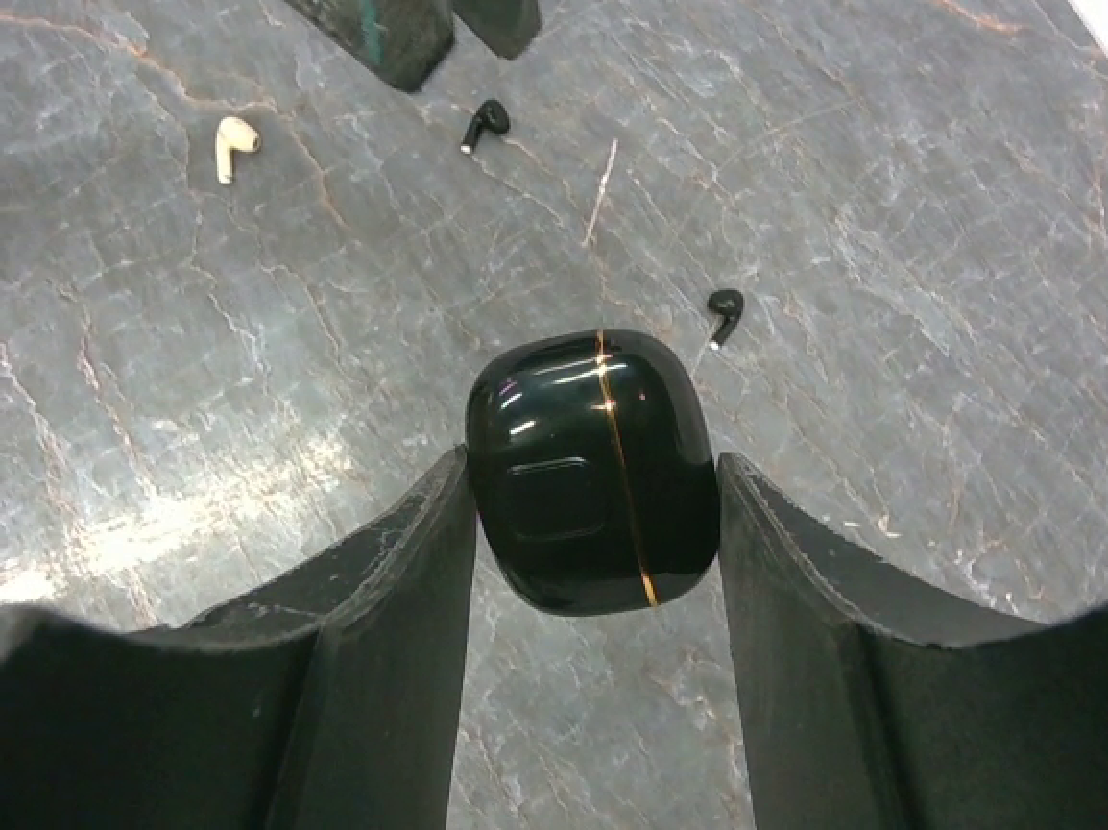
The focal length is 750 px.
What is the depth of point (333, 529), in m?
0.312
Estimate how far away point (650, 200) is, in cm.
39.7
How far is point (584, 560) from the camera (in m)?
0.135
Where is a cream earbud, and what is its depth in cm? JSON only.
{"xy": [237, 146], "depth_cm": 35.1}
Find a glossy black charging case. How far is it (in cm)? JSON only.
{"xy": [592, 469], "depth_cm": 13.1}
